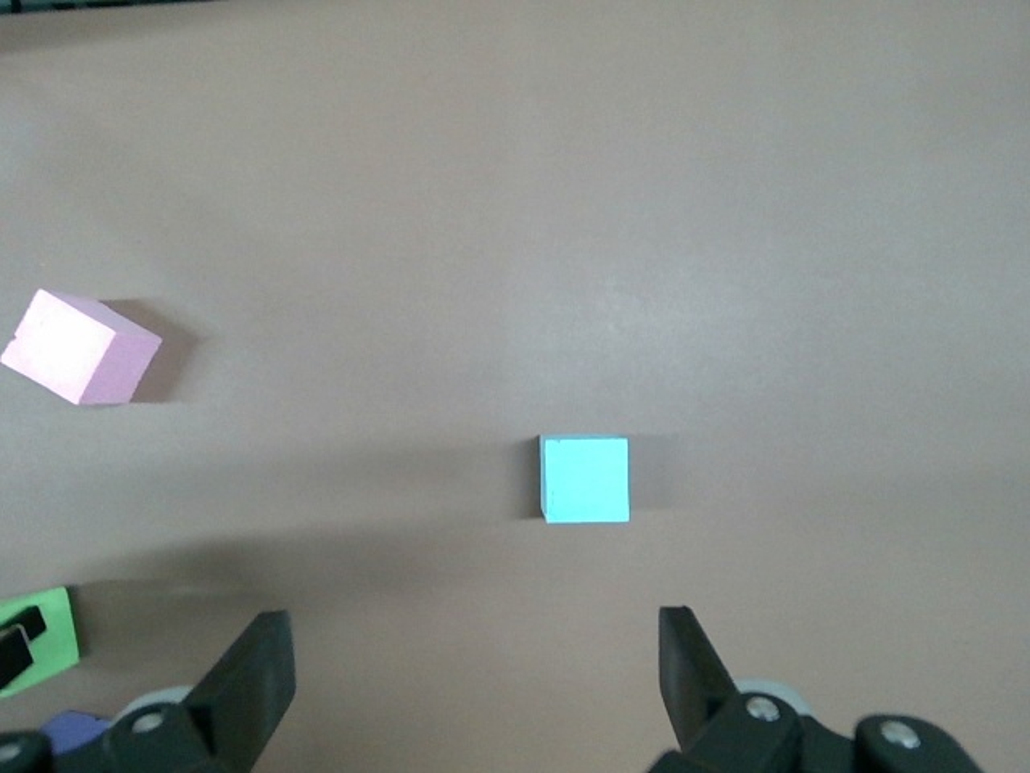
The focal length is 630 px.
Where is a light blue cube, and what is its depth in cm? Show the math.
Position in the image: (585, 471)
Opposite edges: (541, 479), (628, 479)
Apparent size = 628 − 541 = 87 px
True size ≈ 6.1 cm
Distance from the camera = focal length × true size / apparent size = 630 × 6.1 / 87 = 44.2 cm
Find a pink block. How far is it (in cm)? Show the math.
Position in the image: (76, 347)
Opposite edges: (56, 394), (105, 306)
Apparent size = √((105 − 56)² + (394 − 306)²) = 101 px
True size ≈ 7.5 cm
Distance from the camera = focal length × true size / apparent size = 630 × 7.5 / 101 = 46.8 cm
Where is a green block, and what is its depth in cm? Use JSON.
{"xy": [55, 648], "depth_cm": 47.1}
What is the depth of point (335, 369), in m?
0.50
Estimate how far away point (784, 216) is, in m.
0.50
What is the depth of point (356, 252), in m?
0.50
